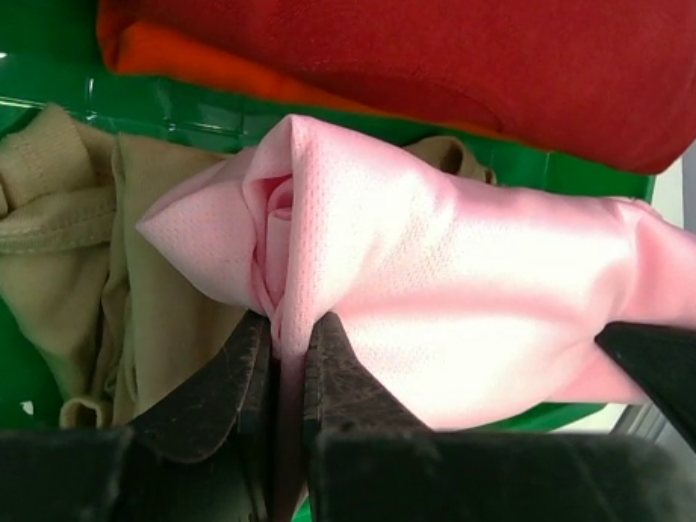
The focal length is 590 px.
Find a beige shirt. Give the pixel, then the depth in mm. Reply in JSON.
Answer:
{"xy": [56, 230], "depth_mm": 153}

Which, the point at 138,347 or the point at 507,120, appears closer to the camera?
the point at 138,347

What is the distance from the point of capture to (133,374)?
152 mm

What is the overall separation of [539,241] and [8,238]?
0.150 meters

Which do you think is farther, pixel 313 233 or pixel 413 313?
pixel 413 313

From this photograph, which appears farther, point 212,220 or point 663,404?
point 663,404

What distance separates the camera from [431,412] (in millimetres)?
182

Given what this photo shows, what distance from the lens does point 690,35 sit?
0.236 metres

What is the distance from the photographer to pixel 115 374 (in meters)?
0.170

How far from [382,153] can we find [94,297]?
0.094 m

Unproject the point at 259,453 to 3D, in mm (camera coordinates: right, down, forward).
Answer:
(-13, 27, 84)

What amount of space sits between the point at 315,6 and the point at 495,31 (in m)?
0.060

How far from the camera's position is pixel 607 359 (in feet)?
0.875

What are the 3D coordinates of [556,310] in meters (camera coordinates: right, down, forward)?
(0.071, 0.017, 0.205)

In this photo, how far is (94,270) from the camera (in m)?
0.167

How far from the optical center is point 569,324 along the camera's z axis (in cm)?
21.8

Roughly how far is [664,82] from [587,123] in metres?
0.042

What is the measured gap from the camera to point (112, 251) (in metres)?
0.167
